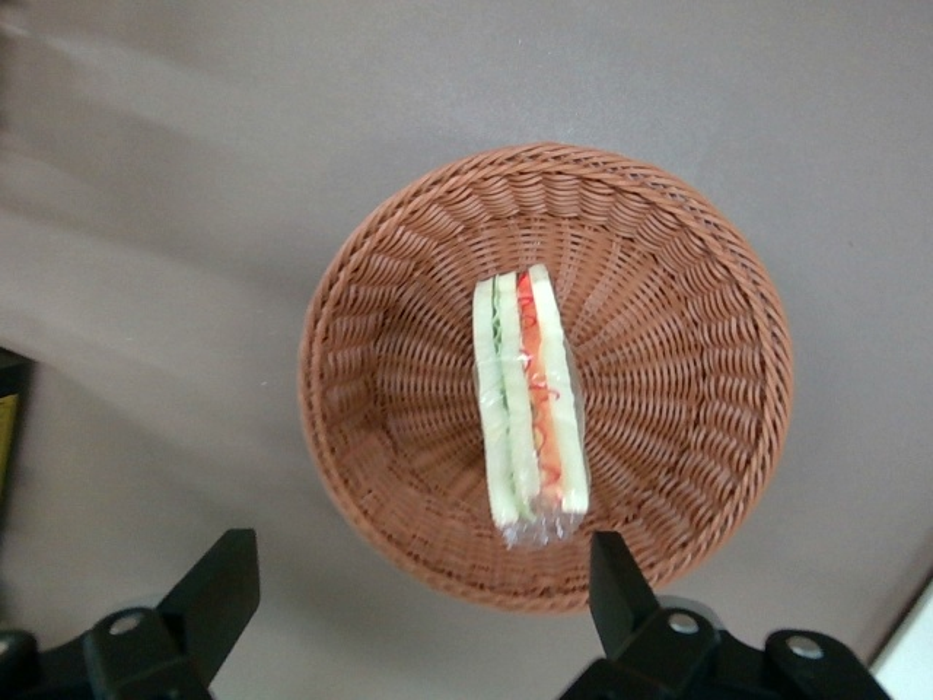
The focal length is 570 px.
**Question:** Along the gripper frame's vertical axis, how far is the round woven wicker basket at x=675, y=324 from where the gripper points in centimetres?
**Answer:** up 4.0

**Question:** Determine the left-right offset of the round woven wicker basket from the fingertips. Answer in centimetres.
**Answer:** right 14.3

**Question:** How far must I push the gripper forward so the fingertips line up with the round woven wicker basket in centimetres? Leave out the unit.
**Answer:** 20.2

